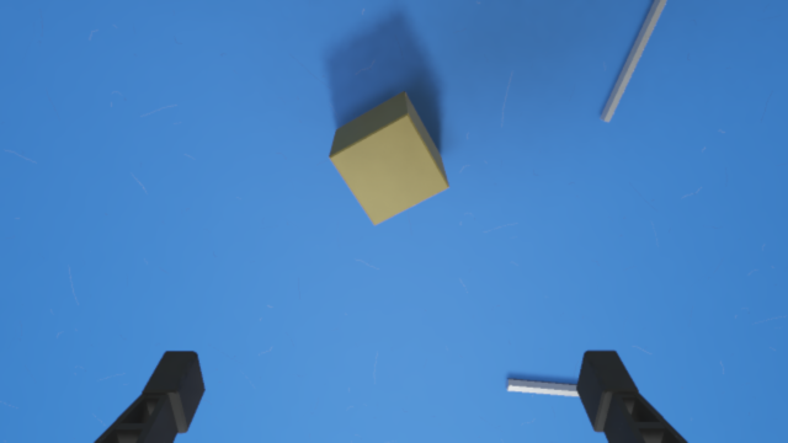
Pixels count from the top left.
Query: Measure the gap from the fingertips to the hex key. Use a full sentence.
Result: The hex key is located 291 millimetres from the end effector's fingertips.
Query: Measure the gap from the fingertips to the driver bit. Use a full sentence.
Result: The driver bit is located 232 millimetres from the end effector's fingertips.
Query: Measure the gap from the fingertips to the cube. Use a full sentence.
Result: The cube is located 144 millimetres from the end effector's fingertips.
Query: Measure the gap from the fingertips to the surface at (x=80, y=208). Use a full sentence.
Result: The surface at (x=80, y=208) is located 273 millimetres from the end effector's fingertips.
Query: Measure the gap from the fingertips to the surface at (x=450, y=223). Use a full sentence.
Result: The surface at (x=450, y=223) is located 203 millimetres from the end effector's fingertips.
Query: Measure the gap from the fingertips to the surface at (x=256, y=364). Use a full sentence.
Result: The surface at (x=256, y=364) is located 277 millimetres from the end effector's fingertips.
